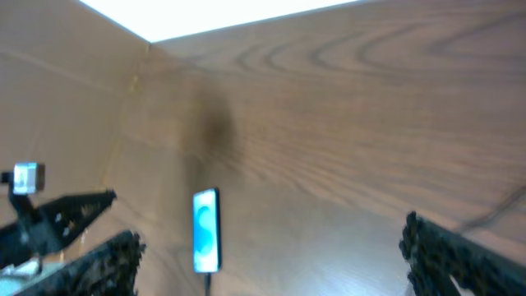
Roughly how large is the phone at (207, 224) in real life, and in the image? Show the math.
Physical span ~ 16.3 cm
Edges: (207, 189), (207, 272)
Span in pixels = 272 - 189 = 83 px
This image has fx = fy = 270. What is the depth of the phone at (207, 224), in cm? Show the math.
Depth = focal length * physical span / span in pixels = 270 * 16.3 / 83 = 53.0 cm
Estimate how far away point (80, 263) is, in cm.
7.0
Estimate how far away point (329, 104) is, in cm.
45.4
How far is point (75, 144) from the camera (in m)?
0.859
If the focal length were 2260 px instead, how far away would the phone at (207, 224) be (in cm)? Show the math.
Depth = focal length * physical span / span in pixels = 2260 * 16.3 / 83 = 443.8 cm
